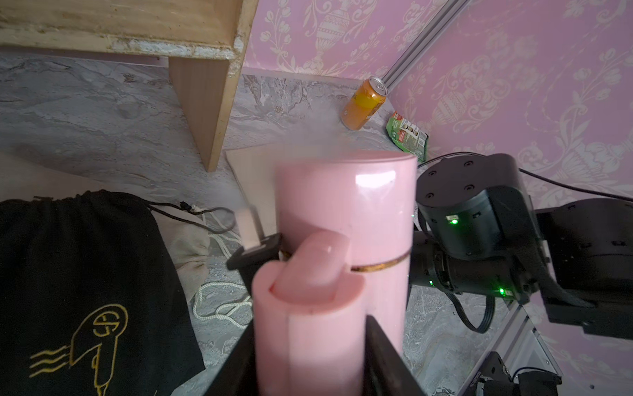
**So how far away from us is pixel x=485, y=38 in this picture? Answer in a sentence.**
I'd estimate 60.5 cm.

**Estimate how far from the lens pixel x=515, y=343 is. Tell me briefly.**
57.5 cm or so.

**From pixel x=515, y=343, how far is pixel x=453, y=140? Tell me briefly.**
About 51.1 cm apart.

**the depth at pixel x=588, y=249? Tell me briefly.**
Estimated at 17.3 cm.

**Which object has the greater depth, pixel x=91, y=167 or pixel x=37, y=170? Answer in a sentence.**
It's pixel x=91, y=167.

